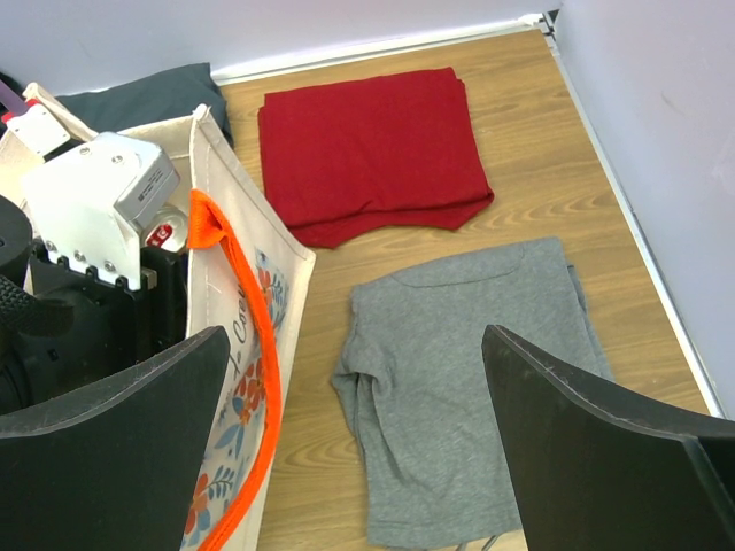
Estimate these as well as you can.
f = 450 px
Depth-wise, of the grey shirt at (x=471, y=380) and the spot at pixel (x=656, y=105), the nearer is the grey shirt at (x=471, y=380).
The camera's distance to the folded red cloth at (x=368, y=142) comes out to five hundred sixty-nine millimetres.
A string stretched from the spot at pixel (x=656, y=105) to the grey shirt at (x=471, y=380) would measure three hundred eighty-one millimetres.
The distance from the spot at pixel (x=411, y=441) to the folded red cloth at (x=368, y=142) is three hundred fifty-eight millimetres.
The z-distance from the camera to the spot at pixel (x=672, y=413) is seventy-six millimetres.
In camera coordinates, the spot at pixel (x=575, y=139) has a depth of five hundred seventy-four millimetres.
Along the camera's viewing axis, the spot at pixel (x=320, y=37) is six hundred forty-one millimetres out.
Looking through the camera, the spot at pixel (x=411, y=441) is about four hundred twenty-seven millimetres away.
